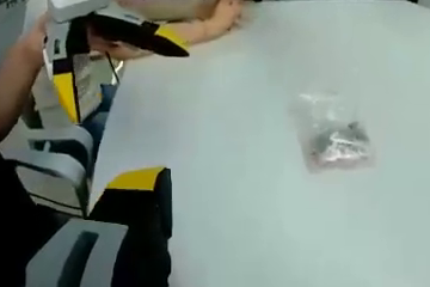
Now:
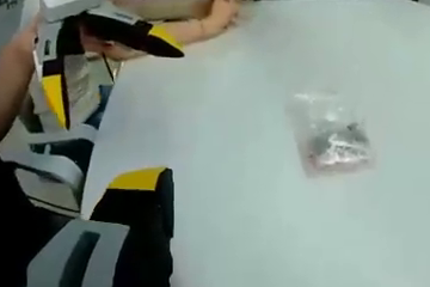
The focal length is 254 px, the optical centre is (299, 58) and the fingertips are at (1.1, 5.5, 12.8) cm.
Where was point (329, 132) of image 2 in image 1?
[331, 130]
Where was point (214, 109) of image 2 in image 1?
[218, 108]
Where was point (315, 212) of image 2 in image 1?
[318, 206]
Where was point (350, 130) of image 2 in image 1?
[351, 129]
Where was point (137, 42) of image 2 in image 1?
[144, 42]
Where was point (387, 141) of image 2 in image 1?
[386, 141]
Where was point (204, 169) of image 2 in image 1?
[209, 166]
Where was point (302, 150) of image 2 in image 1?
[305, 148]
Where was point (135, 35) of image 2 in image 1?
[142, 35]
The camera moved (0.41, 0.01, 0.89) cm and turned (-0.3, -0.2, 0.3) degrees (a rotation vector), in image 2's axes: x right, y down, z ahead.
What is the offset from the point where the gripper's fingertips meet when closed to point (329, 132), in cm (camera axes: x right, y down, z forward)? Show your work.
Same point in image 1: (331, 130)
Lens distortion: small
Without the rotation = (331, 130) rotated by (0.3, 0.2, -0.3) degrees = (332, 128)
Disparity in y = 128 - 132 = -4 px, too small to triangulate
Depth ≈ 28.7 cm
Right of the camera ≈ 3.5 cm
Down from the camera ≈ 8.6 cm
Offset = (right, down, depth) - fingertips = (3.5, 8.6, 28.7) - (1.1, 5.5, 12.8) = (2.4, 3.1, 15.9) cm
Between the fingers? no
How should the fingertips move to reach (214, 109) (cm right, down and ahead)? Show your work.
Same point in image 1: (218, 108)
Lens distortion: small
Without the rotation = (218, 108) rotated by (0.3, 0.2, -0.3) degrees = (219, 107)
Disparity in x = 219 - 214 = 5 px, too small to triangulate
Depth ≈ 31.5 cm
Right of the camera ≈ -11.2 cm
Down from the camera ≈ 6.7 cm
Offset = (right, down, depth) - fingertips = (-11.2, 6.7, 31.5) - (1.1, 5.5, 12.8) = (-12.3, 1.2, 18.7) cm
Between the fingers? no
